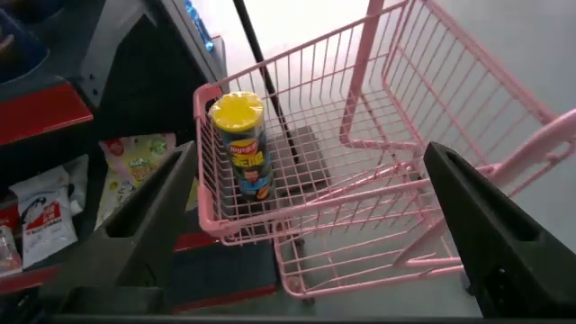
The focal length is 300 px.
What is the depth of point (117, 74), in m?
0.639
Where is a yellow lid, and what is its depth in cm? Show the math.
Position in the image: (238, 109)
Edges: (211, 112), (263, 112)
Size in the image = 263 - 211 = 52 px
Real size ~ 6.9 cm
Depth = focal length * real size / size in the image = 300 * 6.9 / 52 = 39.8 cm
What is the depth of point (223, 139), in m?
0.406
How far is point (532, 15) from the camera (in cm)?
165.2
